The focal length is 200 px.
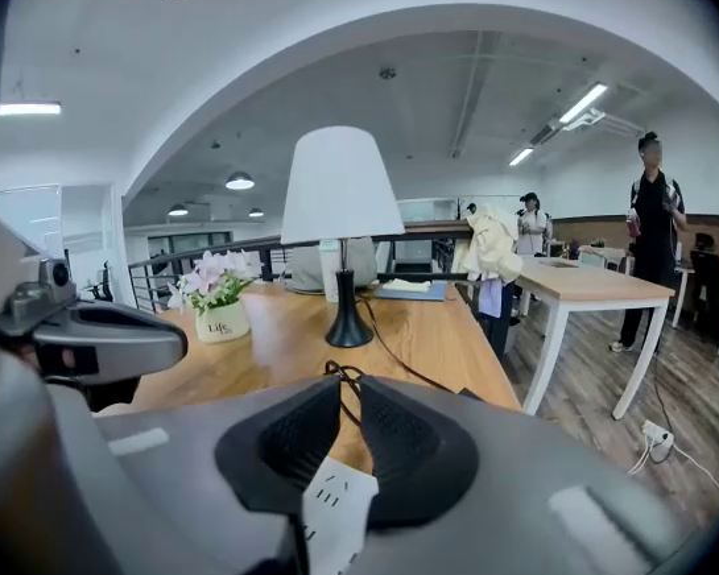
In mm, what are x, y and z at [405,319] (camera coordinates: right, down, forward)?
(107, 75, 455)

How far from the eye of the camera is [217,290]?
0.321 metres

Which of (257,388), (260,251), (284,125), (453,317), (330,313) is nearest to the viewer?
(257,388)

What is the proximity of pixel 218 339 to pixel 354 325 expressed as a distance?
0.966 feet

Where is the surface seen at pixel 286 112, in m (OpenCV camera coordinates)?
(-1.236, -3.026, 2.624)

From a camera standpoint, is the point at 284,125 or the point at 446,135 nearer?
the point at 284,125

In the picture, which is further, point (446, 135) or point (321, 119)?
point (446, 135)

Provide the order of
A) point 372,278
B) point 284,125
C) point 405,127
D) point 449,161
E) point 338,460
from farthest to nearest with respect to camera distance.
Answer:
point 449,161 > point 405,127 > point 284,125 > point 372,278 > point 338,460

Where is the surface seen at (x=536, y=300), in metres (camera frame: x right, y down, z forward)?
(2.610, 0.209, 2.414)

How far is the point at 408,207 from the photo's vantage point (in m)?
5.179

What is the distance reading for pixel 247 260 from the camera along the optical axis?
0.406m

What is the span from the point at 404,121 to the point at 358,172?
444.6 centimetres

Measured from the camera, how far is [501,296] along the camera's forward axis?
736 mm

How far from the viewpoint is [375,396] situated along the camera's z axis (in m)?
0.094

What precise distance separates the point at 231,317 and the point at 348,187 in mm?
354

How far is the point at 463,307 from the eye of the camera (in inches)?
19.59

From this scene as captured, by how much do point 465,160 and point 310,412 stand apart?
6020 mm

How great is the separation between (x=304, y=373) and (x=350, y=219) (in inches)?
9.28

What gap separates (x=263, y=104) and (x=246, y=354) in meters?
3.862

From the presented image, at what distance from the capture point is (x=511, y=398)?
19.6 centimetres

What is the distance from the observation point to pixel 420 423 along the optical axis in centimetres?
6.7

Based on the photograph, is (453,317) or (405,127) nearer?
(453,317)

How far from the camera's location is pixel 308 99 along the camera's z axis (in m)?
2.394
